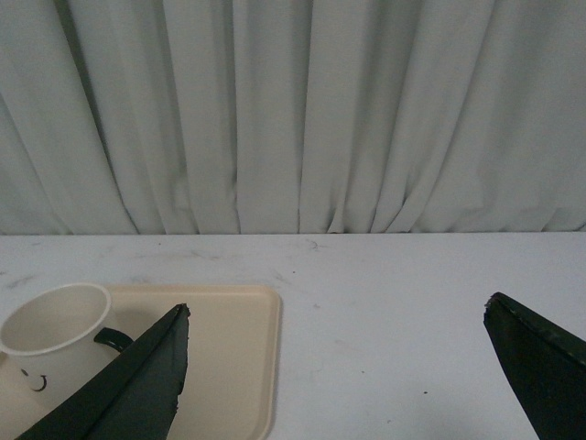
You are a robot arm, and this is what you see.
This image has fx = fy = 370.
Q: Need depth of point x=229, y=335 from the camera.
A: 16.9 inches.
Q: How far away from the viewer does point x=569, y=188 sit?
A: 22.2 inches.
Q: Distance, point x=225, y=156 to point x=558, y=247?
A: 21.6 inches.
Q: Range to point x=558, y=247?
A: 23.1 inches.
